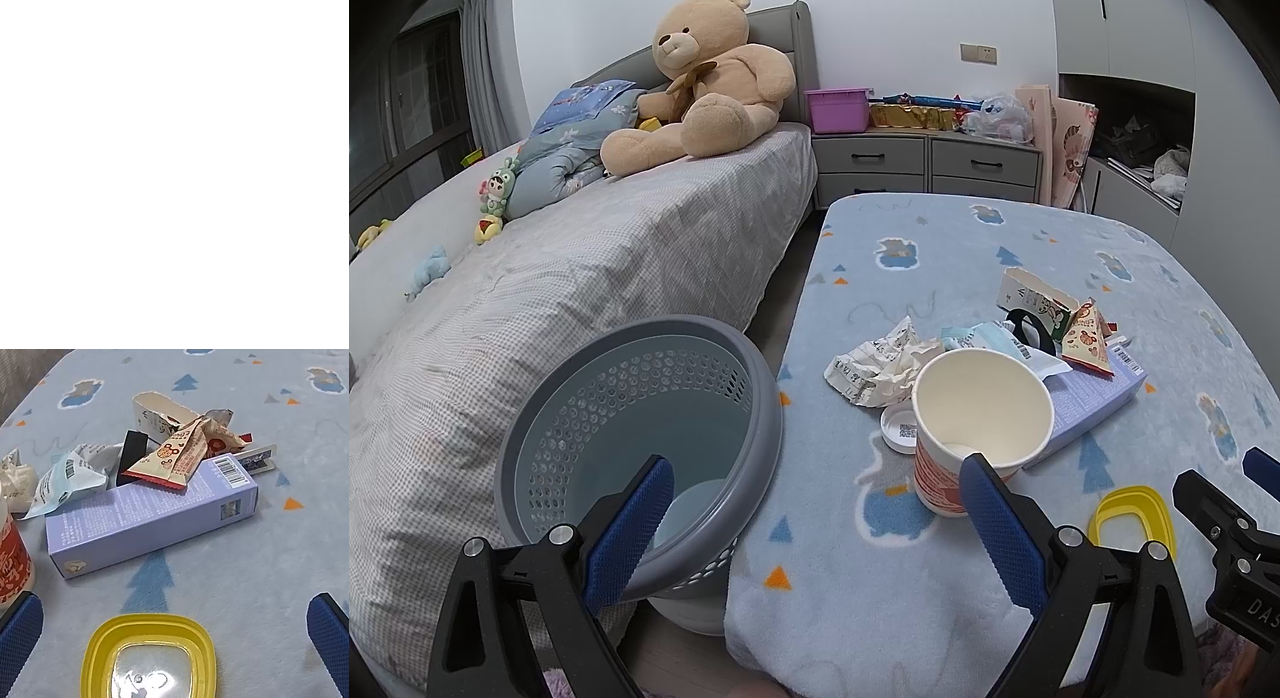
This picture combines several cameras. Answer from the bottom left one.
How wide do my fingers need to spread to hold the purple box @ (x=149, y=520)? Tell me briefly.
Approximately 50 millimetres.
So how long's the purple box @ (x=149, y=520)? Answer in a sentence.
It's 149 millimetres long.
Is the yellow lid @ (x=149, y=675) nearer to the camera than the purple box @ (x=149, y=520), or the other way round? Answer in a sentence.
The yellow lid is closer.
